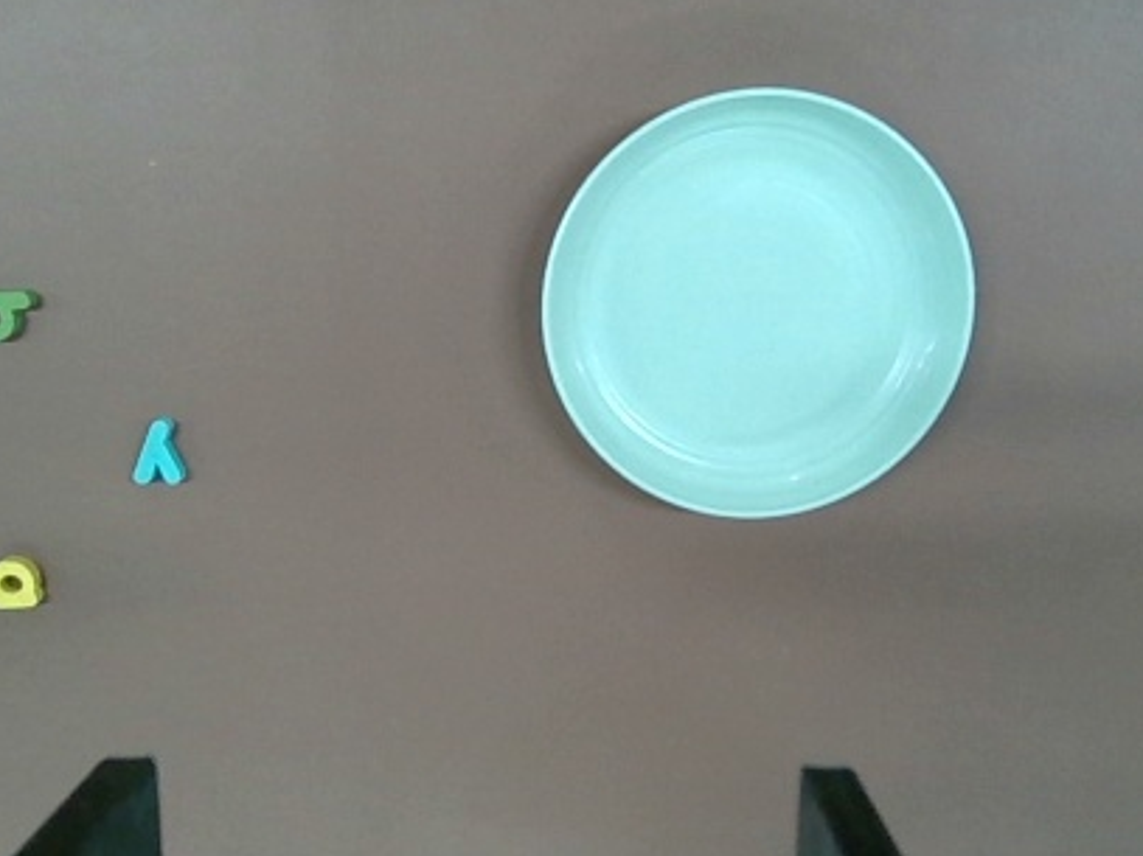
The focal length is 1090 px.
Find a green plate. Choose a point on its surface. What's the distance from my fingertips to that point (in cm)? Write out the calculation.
Where the fingertips would meet: pixel (488, 790), depth: about 16.4 cm
Green plate: pixel (762, 290), depth: about 51.9 cm
Forward = object depth - fingertip depth = 51.9 - 16.4 = 35.5 cm
Right of the fingertips: about 10.7 cm
Down from the fingertips: about -10.9 cm
Total distance = sqrt(forward^2 + right^2 + down^2) = sqrt(35.5^2 + 10.7^2 + (-10.9)^2) = 38.6 cm
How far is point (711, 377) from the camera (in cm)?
52.8
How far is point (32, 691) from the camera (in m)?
0.571
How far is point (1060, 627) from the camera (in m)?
0.561
